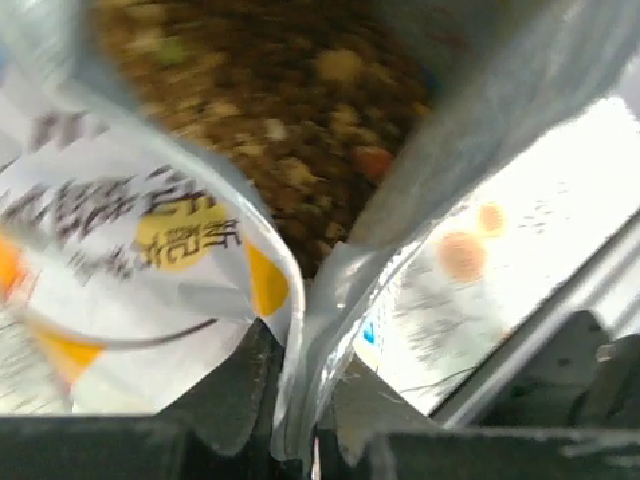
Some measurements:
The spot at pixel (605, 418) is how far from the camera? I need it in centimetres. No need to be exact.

27 cm

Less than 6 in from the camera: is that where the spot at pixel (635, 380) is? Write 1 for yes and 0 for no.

0

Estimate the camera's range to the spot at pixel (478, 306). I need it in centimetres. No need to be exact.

41 cm

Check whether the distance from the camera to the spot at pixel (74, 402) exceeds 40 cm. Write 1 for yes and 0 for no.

0

